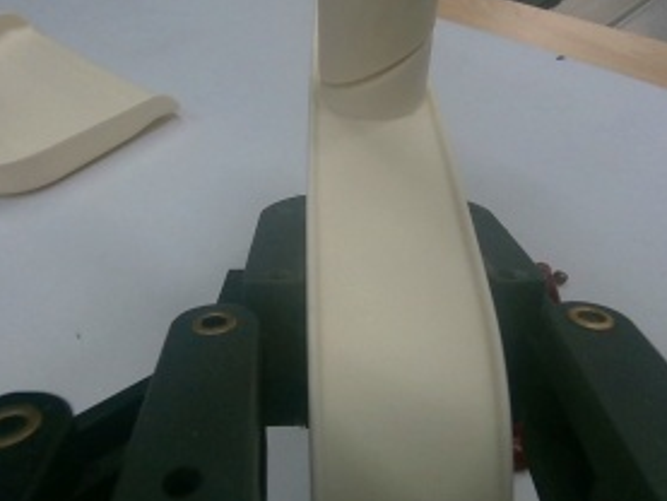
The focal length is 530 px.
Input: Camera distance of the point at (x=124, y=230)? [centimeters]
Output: Around 21.7 cm.
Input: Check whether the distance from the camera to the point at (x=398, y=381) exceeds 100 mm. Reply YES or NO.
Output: NO.
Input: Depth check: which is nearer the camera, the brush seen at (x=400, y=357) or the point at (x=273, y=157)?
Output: Should be the brush seen at (x=400, y=357).
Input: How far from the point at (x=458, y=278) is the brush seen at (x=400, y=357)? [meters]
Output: They're about 0.015 m apart.
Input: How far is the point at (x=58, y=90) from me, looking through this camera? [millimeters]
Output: 298 mm or so.
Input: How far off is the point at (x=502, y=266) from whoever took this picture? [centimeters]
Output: Roughly 8.4 cm.
